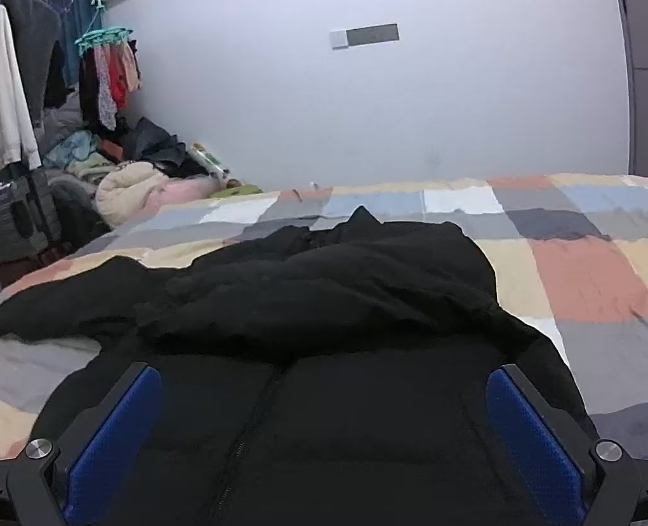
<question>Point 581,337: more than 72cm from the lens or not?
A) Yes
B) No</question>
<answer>B</answer>
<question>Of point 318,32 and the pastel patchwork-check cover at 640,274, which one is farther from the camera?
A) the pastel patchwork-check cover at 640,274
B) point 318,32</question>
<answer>B</answer>
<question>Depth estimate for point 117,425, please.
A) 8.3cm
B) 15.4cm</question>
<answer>A</answer>
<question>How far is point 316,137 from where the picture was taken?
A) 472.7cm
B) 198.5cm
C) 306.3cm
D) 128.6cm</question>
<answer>B</answer>
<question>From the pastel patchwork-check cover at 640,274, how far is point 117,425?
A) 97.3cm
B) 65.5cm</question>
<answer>B</answer>
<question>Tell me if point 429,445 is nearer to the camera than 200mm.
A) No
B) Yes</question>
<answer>A</answer>
